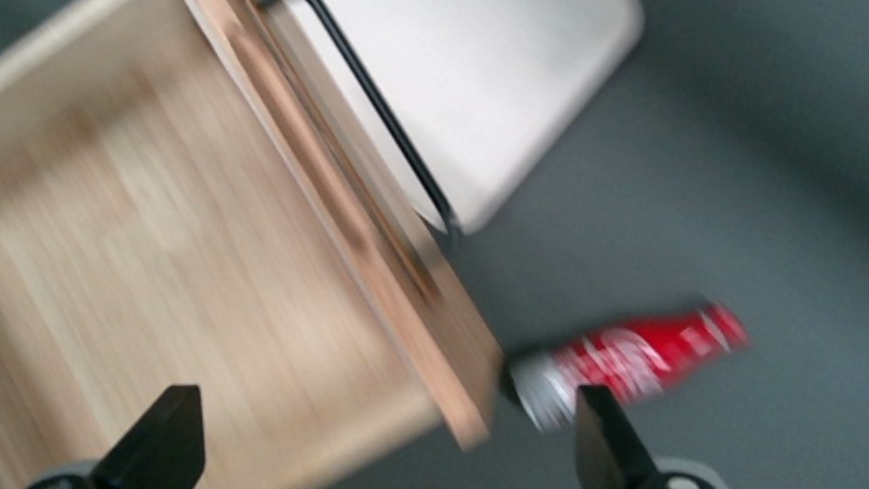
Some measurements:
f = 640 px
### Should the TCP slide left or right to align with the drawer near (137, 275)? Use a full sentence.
To bring the tool in line with the drawer near (137, 275), nudge it left.

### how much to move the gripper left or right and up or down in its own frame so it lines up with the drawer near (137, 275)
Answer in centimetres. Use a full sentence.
The in-plane displacement from the gripper axis to the drawer near (137, 275) amounts to 16.6 cm to the left and 3.6 cm down.

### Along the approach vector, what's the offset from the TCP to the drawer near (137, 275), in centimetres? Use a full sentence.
Along the gripper's pointing direction, the drawer near (137, 275) lies ahead of the fingertips by 22.9 cm.

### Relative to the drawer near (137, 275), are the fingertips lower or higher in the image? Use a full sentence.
The fingertips are lower in the image.

